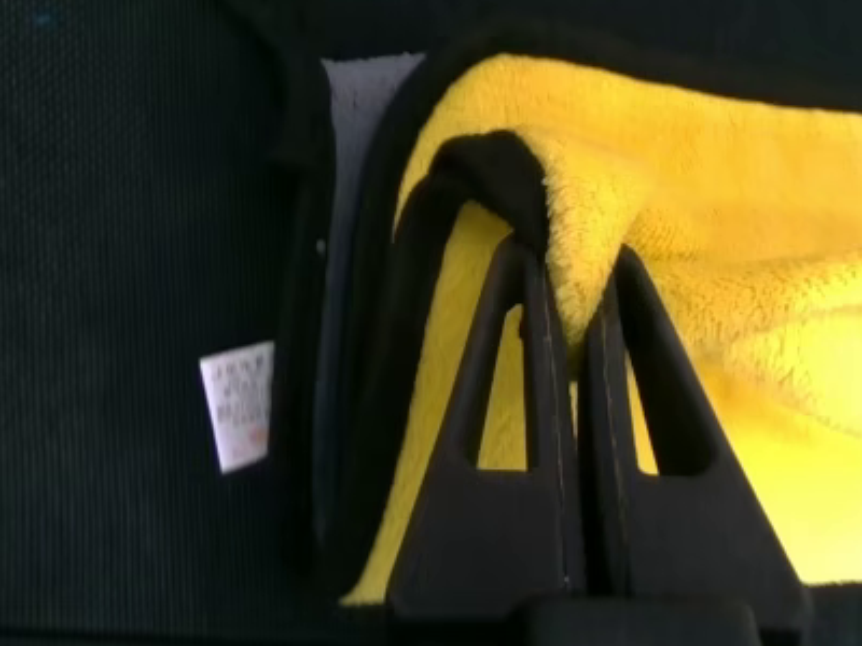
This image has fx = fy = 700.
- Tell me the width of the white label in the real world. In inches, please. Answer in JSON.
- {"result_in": 0.5}
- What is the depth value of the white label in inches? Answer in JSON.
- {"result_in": 6.0}
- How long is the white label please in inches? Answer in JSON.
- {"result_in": 1.0}
